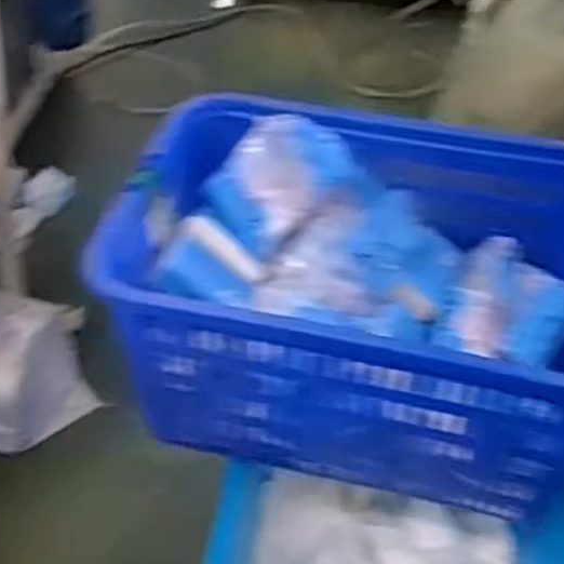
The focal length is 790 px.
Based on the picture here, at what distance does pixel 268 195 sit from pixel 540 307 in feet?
1.49

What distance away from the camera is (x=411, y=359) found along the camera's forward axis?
942mm

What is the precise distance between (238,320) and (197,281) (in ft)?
0.58

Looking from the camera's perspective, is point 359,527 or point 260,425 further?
point 359,527

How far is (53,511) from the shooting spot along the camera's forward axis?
1704 millimetres

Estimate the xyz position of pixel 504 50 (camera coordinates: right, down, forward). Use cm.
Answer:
(55.7, -58.0, 204.2)

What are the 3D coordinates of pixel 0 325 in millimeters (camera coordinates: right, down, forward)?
(-604, 94, 1686)

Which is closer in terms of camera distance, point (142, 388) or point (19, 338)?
point (142, 388)

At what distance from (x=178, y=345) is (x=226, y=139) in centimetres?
39.3

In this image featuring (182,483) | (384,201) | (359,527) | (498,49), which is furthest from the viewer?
(498,49)

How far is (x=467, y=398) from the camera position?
3.094ft

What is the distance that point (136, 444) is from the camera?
5.978 ft

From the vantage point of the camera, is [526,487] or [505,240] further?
[505,240]

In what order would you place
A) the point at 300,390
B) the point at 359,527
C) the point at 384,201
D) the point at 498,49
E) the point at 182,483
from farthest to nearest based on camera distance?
the point at 498,49 → the point at 182,483 → the point at 359,527 → the point at 384,201 → the point at 300,390

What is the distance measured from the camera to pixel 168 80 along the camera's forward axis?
2.83m

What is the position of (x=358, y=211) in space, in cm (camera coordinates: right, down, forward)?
(11.9, -11.0, 125.5)

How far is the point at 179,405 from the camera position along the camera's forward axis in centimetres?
109.1

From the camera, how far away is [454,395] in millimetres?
946

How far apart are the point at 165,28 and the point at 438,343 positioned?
194.9 centimetres

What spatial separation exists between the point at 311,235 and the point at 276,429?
0.32 m

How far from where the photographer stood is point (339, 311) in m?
1.15

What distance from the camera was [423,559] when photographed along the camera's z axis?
1.44 m

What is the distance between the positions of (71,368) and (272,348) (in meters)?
1.00
